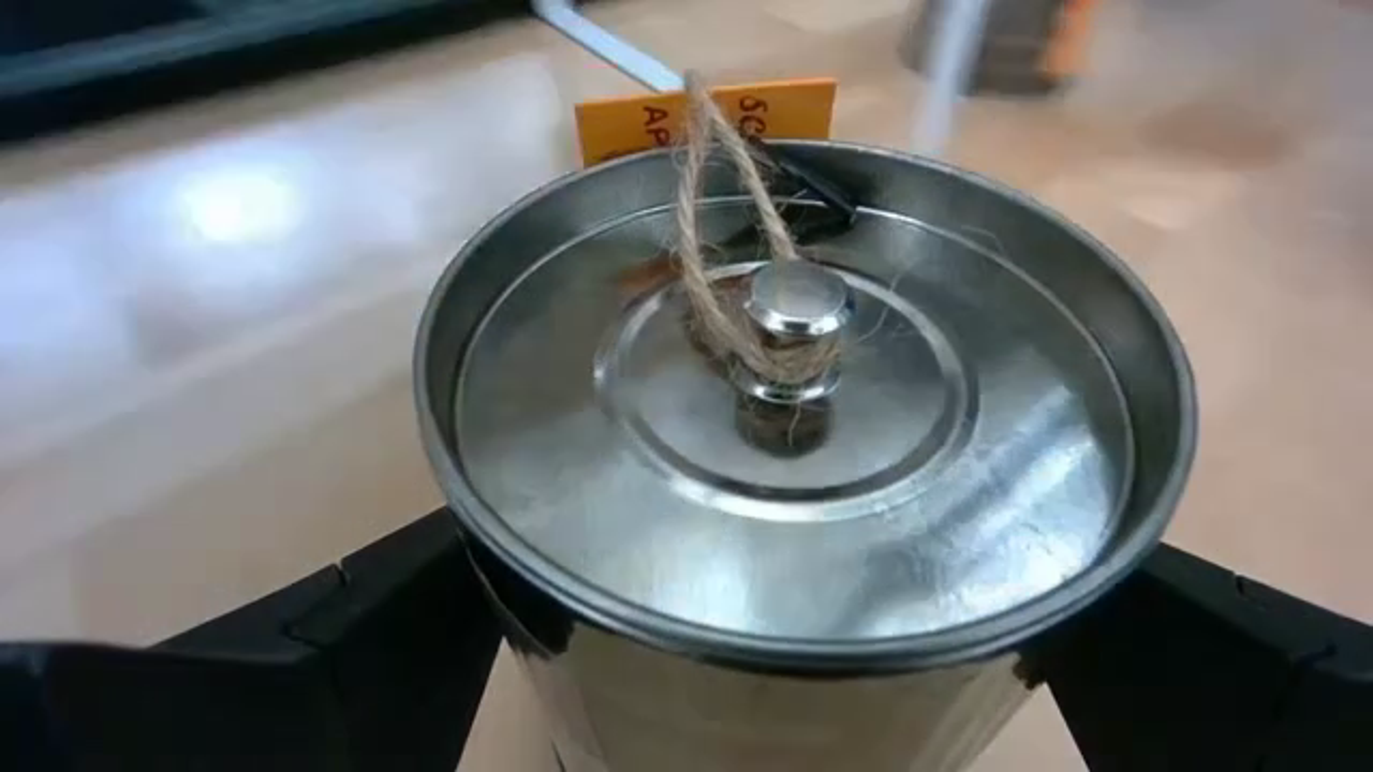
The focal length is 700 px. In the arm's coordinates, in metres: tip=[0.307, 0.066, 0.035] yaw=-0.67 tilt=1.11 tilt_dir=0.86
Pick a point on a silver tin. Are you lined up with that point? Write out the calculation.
Silver tin: at (799, 438)
Where the gripper would land if lowered vertically: (757, 514)
Gap right in the image: about 0.002 m
Gap up in the image: about -0.005 m (measured in the arm's xy plane; from this camera angle, the point appears above the landing spot)
Image right, in the arm's axes = (cos(yaw), sin(yaw)) = (cos(-0.67), sin(-0.67)) = (0.784, -0.621)
Image up, in the arm's axes = (-sin(yaw), cos(yaw)) = (0.621, 0.784)
Move = gap right * image right + gap up * image up = 0.002 * (0.784, -0.621) + (-0.005) * (0.621, 0.784) = (-0.002, -0.005) m
Target = tip + move = (0.307, 0.066) + (-0.002, -0.005) = (0.305, 0.061) m
Distance to move = sqrt((-0.002)^2 + (-0.005)^2) = 0.005 m
Lined up (within 0.02 m)? 0.005 < 0.02, so yes
